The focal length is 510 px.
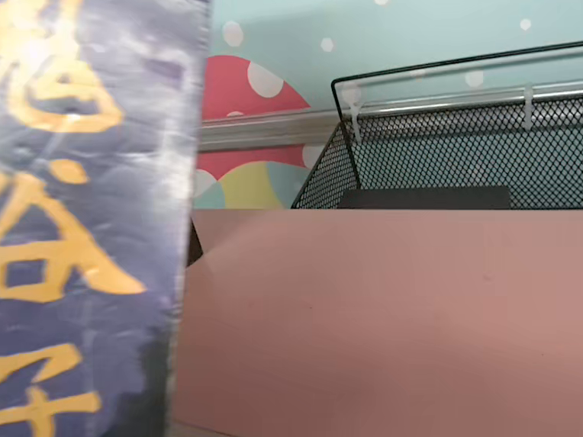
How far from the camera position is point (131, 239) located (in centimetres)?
12.2

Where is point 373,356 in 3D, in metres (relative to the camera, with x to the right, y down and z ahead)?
(0.043, 0.067, 0.269)

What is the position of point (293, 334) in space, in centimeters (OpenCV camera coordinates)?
(0.1, 6.2, 29.8)

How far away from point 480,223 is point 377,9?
0.899ft

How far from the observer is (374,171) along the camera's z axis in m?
0.56

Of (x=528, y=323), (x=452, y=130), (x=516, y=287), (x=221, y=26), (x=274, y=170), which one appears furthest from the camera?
(x=274, y=170)

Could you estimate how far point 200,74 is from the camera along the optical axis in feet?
0.40

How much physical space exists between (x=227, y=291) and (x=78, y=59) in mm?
243

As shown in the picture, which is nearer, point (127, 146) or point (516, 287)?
point (127, 146)

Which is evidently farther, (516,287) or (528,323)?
(516,287)

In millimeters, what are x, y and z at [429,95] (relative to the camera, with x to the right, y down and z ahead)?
(145, -121, 532)

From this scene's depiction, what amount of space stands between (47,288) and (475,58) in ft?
1.45

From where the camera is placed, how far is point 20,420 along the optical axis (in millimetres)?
120

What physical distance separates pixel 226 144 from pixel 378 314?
401mm

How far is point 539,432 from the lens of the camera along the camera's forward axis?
20.9cm

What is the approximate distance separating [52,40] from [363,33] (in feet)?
1.52

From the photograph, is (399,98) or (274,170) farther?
(274,170)

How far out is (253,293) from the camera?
1.125 ft

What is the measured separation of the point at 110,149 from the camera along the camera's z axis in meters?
0.12

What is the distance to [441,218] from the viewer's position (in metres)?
0.36

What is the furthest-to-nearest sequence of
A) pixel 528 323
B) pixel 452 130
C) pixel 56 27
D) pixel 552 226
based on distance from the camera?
pixel 452 130 > pixel 552 226 > pixel 528 323 > pixel 56 27

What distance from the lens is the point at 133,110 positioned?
12.2 cm

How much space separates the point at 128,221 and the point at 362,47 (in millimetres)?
472
